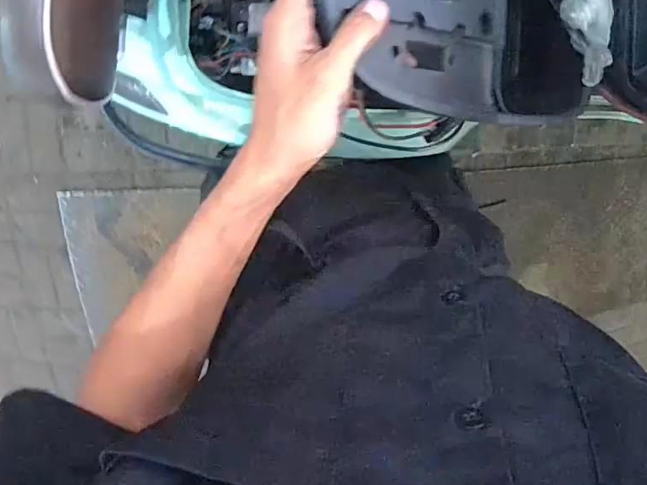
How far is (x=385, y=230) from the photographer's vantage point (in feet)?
1.407

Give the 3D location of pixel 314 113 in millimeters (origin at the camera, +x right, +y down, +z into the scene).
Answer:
(-6, -73, 294)

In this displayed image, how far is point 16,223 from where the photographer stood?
1355mm

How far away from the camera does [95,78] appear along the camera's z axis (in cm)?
44.9

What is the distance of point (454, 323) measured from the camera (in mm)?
297

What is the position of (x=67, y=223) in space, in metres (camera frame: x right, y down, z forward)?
(-0.739, -0.018, 1.378)

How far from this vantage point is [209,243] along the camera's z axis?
1.070ft

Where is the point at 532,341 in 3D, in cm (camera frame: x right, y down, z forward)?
(11.8, 6.2, 28.7)

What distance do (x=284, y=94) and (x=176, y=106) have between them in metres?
0.455

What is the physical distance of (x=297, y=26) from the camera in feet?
0.935

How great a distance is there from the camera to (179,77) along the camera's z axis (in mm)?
613

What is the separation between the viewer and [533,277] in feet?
5.338

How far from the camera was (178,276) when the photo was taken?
335mm
